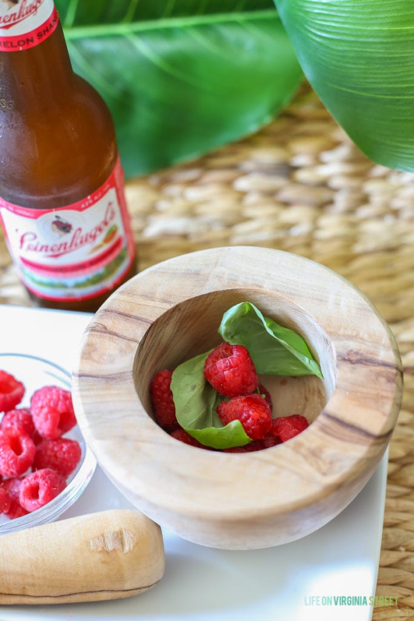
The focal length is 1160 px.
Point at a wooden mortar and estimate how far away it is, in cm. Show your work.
Position in the image: (256, 477)
Edges: (73, 376), (395, 418)
Size in the image = √((395 - 73)² + (418 - 376)²) = 325 px
Real size ≈ 12.1 cm
Distance = focal length × real size / size in the image = 1160 × 12.1 / 325 = 43.2 cm
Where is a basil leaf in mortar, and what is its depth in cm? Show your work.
Position in the image: (268, 342)
Edges: (225, 313), (321, 376)
Size in the image = √((321 - 225)² + (376 - 313)²) = 115 px
Real size ≈ 4.7 cm
Distance = focal length × real size / size in the image = 1160 × 4.7 / 115 = 47.4 cm
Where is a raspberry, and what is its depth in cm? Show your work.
Position in the image: (163, 400)
Edges: (159, 371), (167, 431)
Size in the image = √((167 - 159)² + (431 - 371)²) = 61 px
Real size ≈ 2.4 cm
Distance = focal length × real size / size in the image = 1160 × 2.4 / 61 = 45.6 cm
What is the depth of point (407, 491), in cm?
51.4
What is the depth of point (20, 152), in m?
0.517
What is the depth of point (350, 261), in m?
0.600
